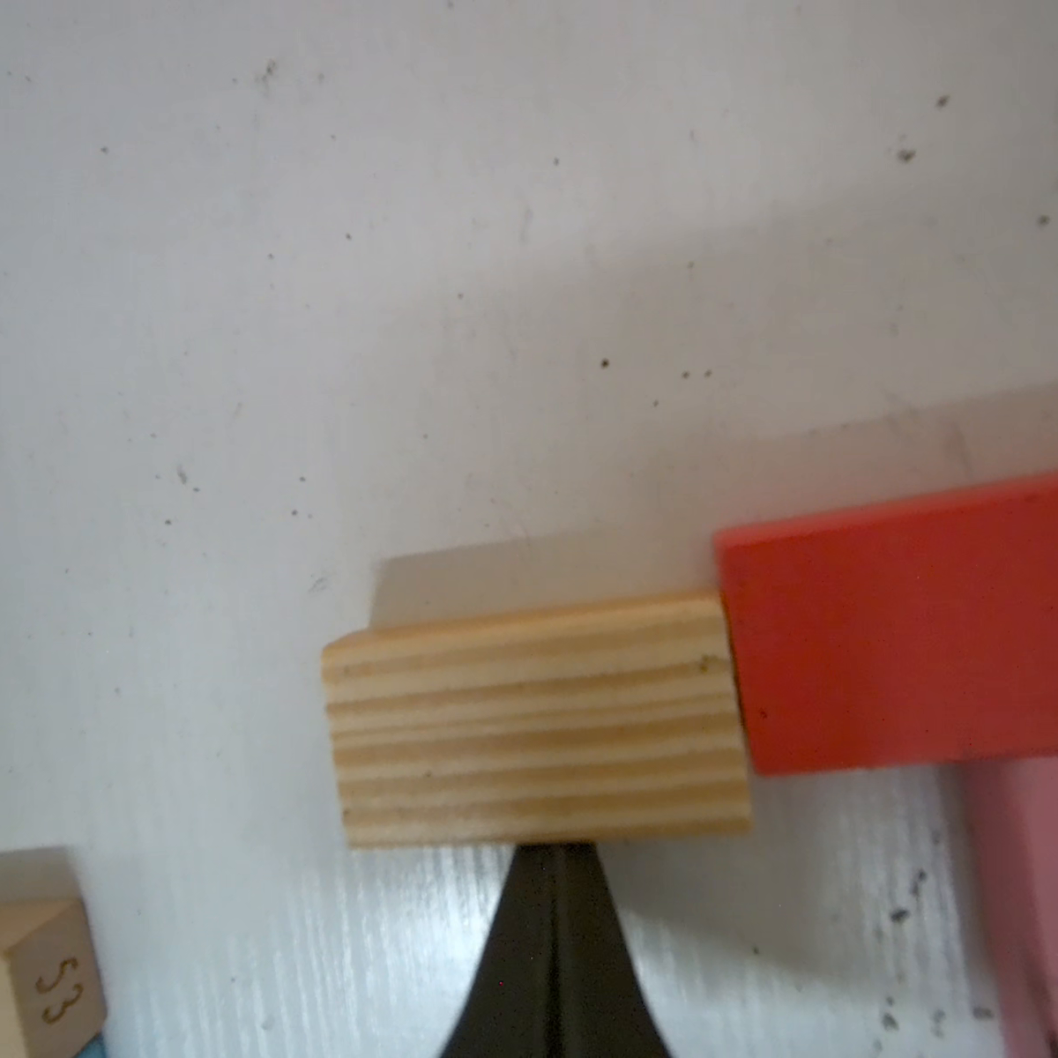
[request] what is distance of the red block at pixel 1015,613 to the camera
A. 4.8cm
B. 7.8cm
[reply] B
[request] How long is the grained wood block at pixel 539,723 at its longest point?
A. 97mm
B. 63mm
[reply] B
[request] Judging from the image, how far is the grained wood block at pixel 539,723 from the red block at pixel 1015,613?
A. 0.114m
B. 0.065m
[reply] B
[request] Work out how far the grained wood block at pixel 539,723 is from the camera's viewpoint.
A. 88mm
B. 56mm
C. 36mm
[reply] A
